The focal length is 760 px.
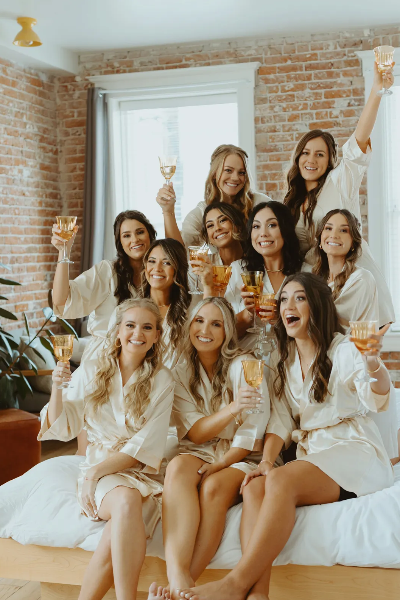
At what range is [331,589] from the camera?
2377 mm

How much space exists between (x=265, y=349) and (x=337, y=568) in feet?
2.93

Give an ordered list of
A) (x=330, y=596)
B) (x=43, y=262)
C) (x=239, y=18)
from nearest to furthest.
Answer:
(x=330, y=596) < (x=239, y=18) < (x=43, y=262)

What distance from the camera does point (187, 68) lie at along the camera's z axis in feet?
19.6

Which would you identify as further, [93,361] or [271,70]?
[271,70]

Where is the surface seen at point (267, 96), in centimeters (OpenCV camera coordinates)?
(52, -158, 584)

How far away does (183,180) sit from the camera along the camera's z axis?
20.4ft

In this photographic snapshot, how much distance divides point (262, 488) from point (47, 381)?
295cm

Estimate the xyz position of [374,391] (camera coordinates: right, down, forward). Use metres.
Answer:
(0.58, 0.31, 2.54)

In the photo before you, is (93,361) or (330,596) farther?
(93,361)

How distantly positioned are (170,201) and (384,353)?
9.58 feet

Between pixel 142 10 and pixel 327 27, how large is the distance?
4.65 feet

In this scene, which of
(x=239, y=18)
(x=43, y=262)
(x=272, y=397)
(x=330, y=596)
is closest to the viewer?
(x=330, y=596)

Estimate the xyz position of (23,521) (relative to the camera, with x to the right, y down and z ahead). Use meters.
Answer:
(-0.61, 0.77, 2.68)

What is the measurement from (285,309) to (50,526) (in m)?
1.11

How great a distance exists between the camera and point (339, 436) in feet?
8.79

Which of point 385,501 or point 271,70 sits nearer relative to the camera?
point 385,501

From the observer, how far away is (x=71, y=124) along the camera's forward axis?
6417mm

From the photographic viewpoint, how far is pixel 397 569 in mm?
2315

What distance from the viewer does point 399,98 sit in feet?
18.4

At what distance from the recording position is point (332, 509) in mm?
2475

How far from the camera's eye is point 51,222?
642 cm

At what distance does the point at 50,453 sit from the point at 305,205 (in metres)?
2.70
